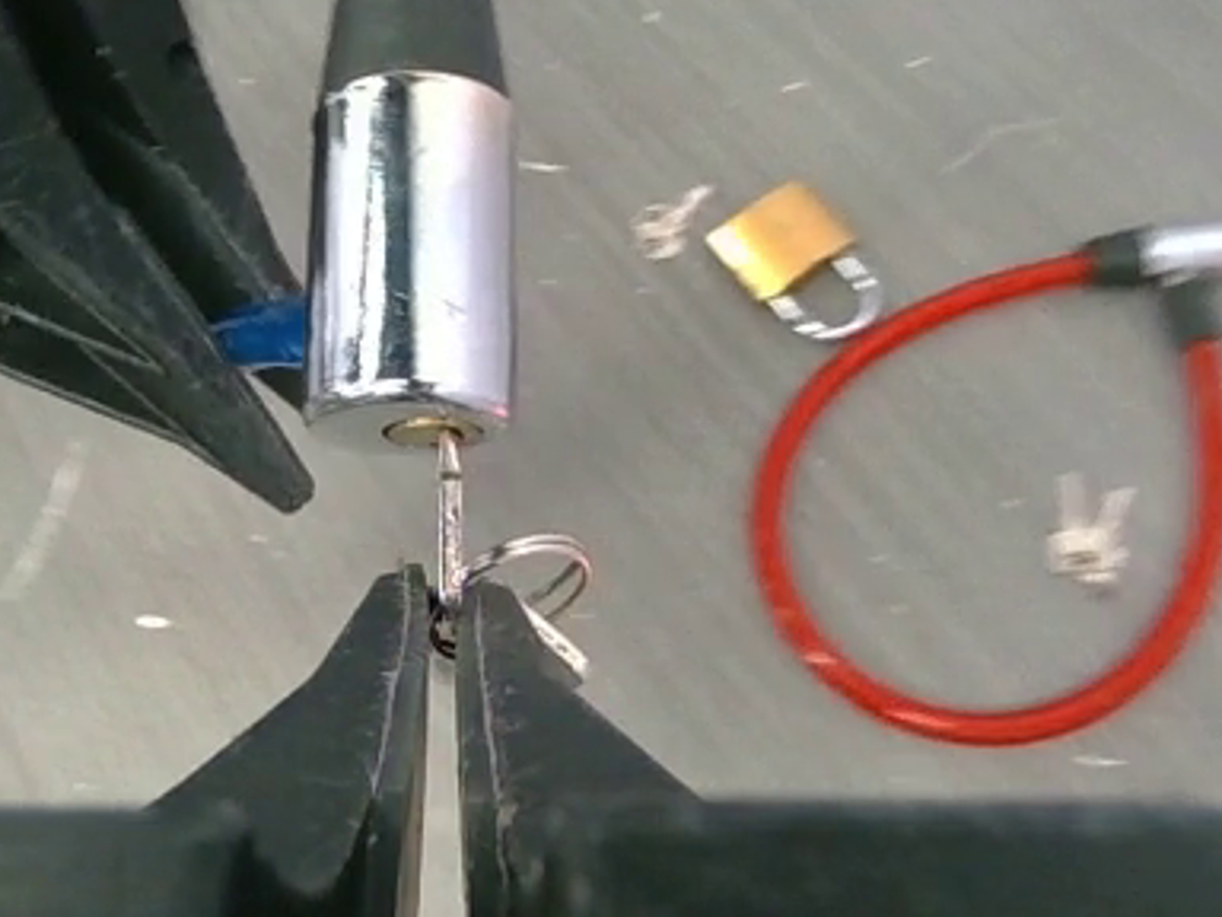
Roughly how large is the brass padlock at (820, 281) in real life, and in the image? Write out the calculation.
Real span ≈ 7.2 cm
Edge pixels: (746, 207), (866, 326)
Span in pixels = √((866 - 746)² + (326 - 207)²) = 169 px
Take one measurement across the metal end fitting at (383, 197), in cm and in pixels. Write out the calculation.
Real span ≈ 2.3 cm
Edge pixels: (313, 197), (510, 197)
Span in pixels = 510 - 313 = 197 px
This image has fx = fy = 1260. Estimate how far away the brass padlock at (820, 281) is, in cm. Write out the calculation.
Depth = focal length × real span / span in pixels = 1260 × 7.2 / 169 = 53.7 cm
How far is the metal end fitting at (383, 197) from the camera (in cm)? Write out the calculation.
Depth = focal length × real span / span in pixels = 1260 × 2.3 / 197 = 14.7 cm
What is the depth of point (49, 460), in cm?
57.7
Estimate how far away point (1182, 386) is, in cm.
49.9
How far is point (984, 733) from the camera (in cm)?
46.0
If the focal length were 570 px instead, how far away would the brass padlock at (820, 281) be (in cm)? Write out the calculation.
Depth = focal length × real span / span in pixels = 570 × 7.2 / 169 = 24.3 cm
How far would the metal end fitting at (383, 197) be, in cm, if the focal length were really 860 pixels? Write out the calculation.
Depth = focal length × real span / span in pixels = 860 × 2.3 / 197 = 10.0 cm
